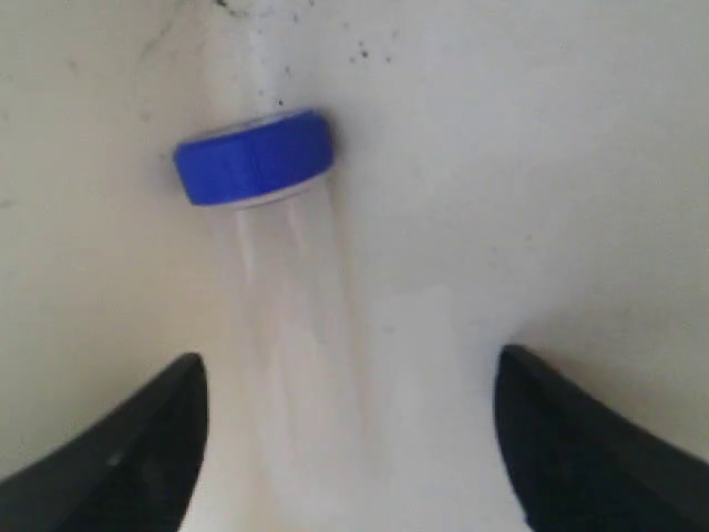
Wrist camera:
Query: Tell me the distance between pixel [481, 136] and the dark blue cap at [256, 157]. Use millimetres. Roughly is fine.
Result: Around 44 mm.
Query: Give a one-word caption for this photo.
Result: Tube
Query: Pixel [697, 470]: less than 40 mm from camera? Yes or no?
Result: no
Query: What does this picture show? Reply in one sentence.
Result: A clear tube with a blue cap lies on a pale, speckled surface, with two dark gripper fingers at the bottom of the view.
